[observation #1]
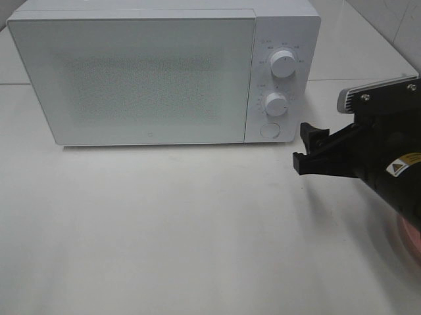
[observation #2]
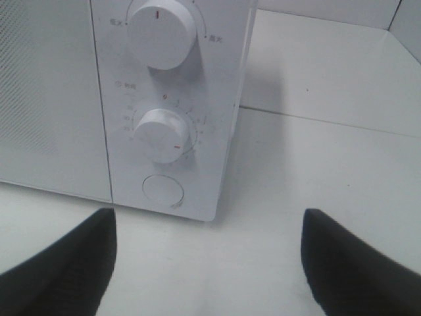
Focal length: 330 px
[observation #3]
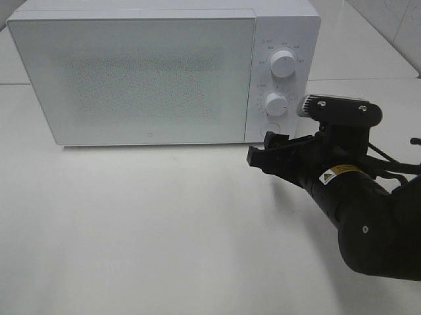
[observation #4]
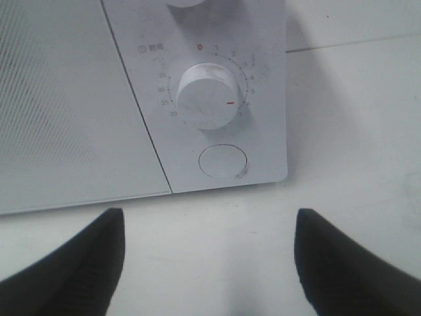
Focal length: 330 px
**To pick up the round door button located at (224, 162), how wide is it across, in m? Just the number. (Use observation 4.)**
0.036

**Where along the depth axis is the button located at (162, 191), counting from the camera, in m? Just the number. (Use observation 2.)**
0.275

